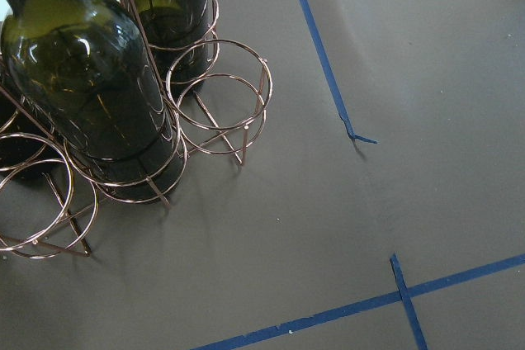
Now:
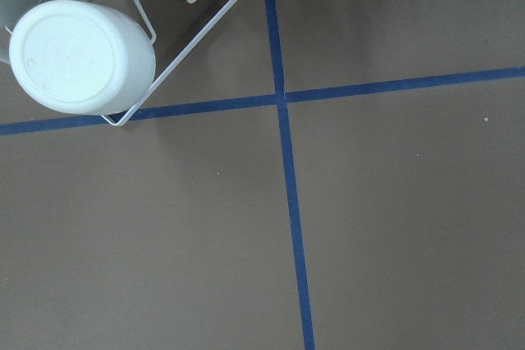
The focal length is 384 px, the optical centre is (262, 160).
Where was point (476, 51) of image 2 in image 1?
[197, 325]
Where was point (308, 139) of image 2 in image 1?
out of view
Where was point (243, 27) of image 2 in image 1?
out of view
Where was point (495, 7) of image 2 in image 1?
[213, 276]
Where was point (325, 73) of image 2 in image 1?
out of view
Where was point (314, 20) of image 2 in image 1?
[19, 318]
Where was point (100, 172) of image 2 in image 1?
out of view
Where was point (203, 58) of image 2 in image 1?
out of view
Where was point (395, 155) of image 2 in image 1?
out of view
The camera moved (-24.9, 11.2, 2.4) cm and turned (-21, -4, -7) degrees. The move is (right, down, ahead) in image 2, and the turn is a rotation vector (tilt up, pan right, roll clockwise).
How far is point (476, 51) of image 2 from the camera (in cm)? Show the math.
In image 1: (197, 325)
Lens distortion: small
Without the rotation = (197, 325) rotated by (21, 4, 7) degrees = (219, 168)
Parallax in x = 219 − 476 = -257 px
Pixels from centre = 219 − 262 = -43 px
Depth = (focal length × move right − pixels from centre × move ahead) / parallax = (384 × (-24.9) − (-43) × 2.4) / (-257) = (-9561.6 − (-103.2)) / (-257) = -9458.4 / (-257) = 36.8 cm
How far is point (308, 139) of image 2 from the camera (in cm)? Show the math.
In image 1: out of view, so can't triangulate
Depth ≈ 36.2 cm
